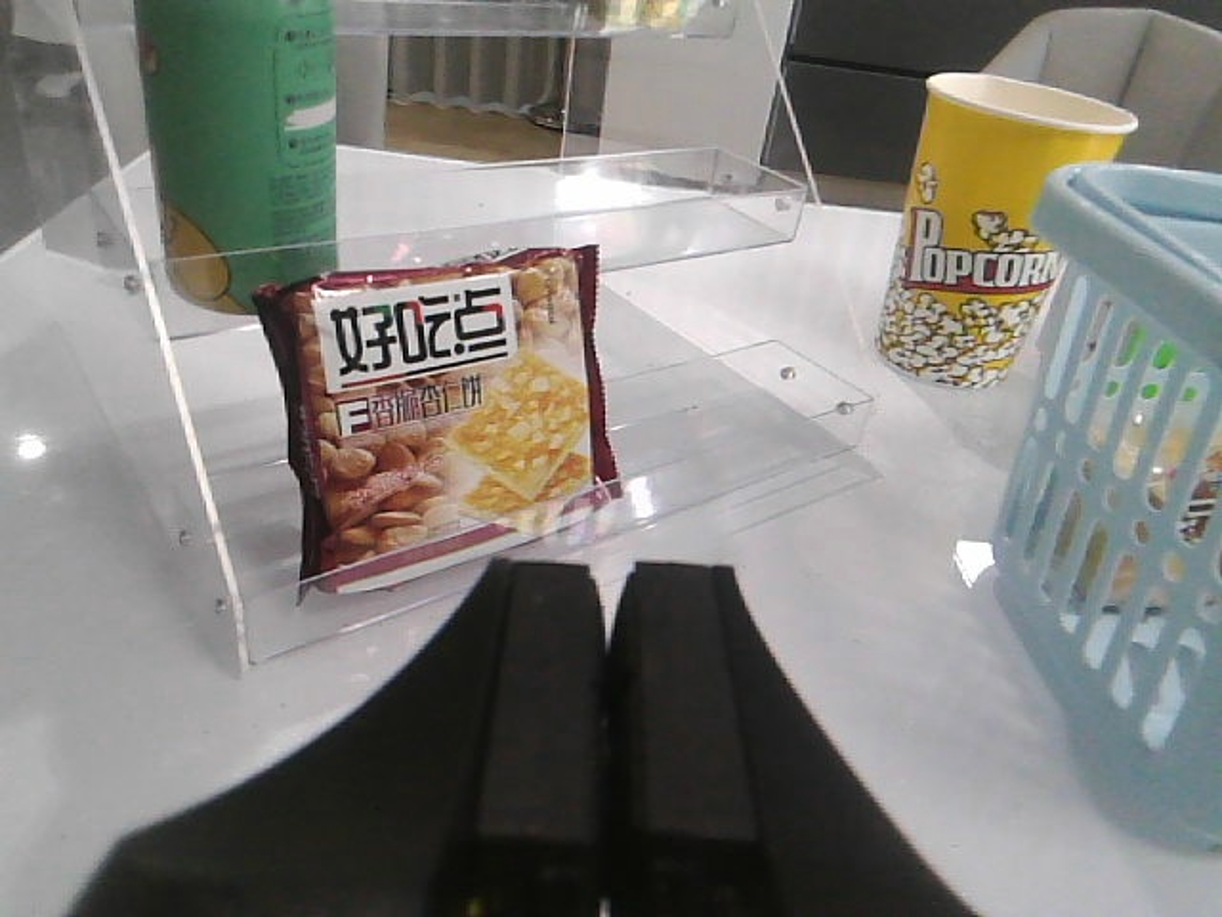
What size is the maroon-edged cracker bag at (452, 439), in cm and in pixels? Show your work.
Real size ≈ 12.0 cm
Edges: (424, 267), (472, 556)
Apparent size = √((472 − 424)² + (556 − 267)²) = 293 px
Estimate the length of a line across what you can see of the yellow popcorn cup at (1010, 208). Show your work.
Real size ≈ 19.6 cm
Edges: (974, 389), (1035, 85)
Apparent size = √((1035 − 974)² + (389 − 85)²) = 310 px
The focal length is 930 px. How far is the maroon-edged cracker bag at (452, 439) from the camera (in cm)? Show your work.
Depth = focal length × real size ÷ apparent size = 930 × 12.0 ÷ 293 = 38.1 cm
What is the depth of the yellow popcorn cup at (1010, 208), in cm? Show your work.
Depth = focal length × real size ÷ apparent size = 930 × 19.6 ÷ 310 = 58.8 cm
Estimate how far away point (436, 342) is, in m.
0.36
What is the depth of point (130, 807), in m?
0.29
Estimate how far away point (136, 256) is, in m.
0.32
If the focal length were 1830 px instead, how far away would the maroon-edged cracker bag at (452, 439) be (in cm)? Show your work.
Depth = focal length × real size ÷ apparent size = 1830 × 12.0 ÷ 293 = 74.9 cm
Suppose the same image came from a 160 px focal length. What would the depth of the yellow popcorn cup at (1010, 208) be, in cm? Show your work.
Depth = focal length × real size ÷ apparent size = 160 × 19.6 ÷ 310 = 10.1 cm
